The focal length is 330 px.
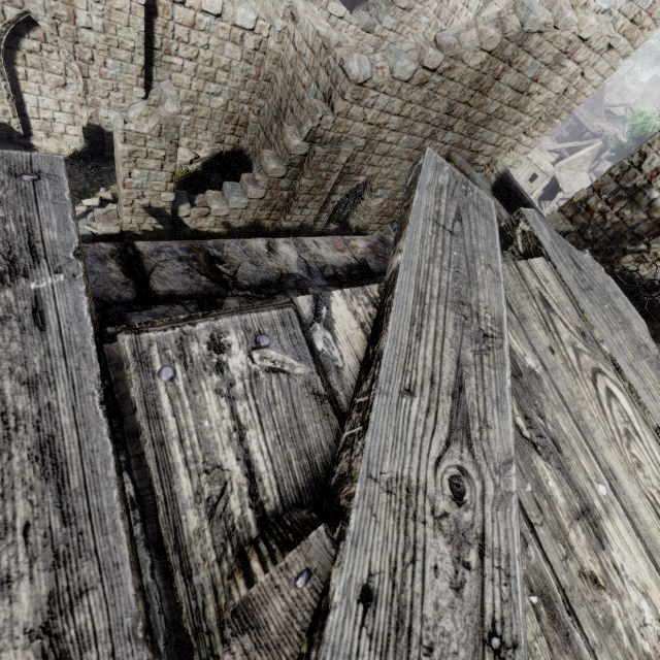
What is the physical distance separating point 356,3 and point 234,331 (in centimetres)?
2798

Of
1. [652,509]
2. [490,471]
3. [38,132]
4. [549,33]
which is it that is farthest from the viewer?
[38,132]

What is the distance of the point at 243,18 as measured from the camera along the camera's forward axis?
11.0 metres

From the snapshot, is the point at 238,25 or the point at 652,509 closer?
the point at 652,509

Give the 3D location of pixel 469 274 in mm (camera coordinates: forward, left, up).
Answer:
(1517, -642, 254)

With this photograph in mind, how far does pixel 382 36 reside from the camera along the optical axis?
17.4m

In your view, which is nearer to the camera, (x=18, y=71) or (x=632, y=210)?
(x=632, y=210)

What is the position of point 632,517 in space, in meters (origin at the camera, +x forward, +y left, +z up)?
(1.48, -1.35, -0.84)

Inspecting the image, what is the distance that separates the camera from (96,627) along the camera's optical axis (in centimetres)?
64

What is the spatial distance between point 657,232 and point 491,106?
7.49 metres

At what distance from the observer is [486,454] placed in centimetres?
108

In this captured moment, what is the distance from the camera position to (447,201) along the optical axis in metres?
1.77

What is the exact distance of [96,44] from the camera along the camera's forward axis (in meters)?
10.0

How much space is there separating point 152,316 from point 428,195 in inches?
58.5

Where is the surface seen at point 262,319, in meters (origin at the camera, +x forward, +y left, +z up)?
(1.12, 0.23, 0.04)

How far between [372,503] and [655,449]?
1.86 meters

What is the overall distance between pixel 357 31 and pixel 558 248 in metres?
20.6

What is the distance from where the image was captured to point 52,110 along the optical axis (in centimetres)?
1152

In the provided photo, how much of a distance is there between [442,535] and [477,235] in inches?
56.4

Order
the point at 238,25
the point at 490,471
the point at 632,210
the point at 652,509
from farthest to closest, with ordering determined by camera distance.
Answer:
1. the point at 238,25
2. the point at 632,210
3. the point at 652,509
4. the point at 490,471

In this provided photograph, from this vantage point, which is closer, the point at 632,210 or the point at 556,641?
the point at 556,641

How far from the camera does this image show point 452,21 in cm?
1622

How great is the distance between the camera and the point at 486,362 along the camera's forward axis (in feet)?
4.20
